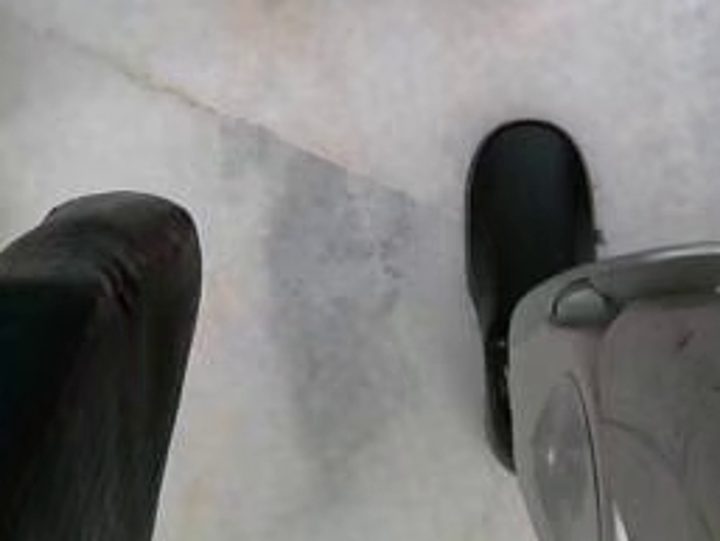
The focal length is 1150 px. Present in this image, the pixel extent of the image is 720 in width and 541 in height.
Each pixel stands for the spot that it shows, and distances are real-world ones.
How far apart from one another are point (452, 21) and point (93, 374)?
554 mm

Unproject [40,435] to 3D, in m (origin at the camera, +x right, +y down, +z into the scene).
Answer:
(-0.018, 0.009, 0.065)

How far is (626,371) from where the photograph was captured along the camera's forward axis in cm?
25.9

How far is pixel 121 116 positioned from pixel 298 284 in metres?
0.133

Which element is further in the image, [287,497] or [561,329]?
[287,497]

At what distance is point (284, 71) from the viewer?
2.021 feet

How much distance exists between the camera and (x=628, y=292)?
0.325 metres

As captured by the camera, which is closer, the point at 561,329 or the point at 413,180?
the point at 561,329

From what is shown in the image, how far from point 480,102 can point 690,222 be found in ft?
0.431

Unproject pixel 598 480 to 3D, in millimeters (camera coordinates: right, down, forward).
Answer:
(58, 51, 279)

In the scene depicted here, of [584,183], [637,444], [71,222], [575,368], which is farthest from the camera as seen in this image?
[584,183]

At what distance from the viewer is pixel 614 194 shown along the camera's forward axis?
1.990ft

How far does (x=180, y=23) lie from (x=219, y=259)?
13.0cm

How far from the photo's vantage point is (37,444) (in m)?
0.065

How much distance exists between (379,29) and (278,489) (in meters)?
0.259

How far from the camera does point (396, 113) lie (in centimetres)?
61.3

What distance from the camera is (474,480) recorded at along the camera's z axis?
2.080ft

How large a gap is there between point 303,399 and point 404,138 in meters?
0.154

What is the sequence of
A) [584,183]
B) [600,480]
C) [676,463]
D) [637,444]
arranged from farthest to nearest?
[584,183] > [600,480] > [637,444] > [676,463]

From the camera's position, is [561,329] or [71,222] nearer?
[71,222]

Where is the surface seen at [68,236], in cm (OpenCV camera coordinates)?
(-2.1, -0.3, 8.6)

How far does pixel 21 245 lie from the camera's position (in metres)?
0.085

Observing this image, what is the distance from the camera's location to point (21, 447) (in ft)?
0.210
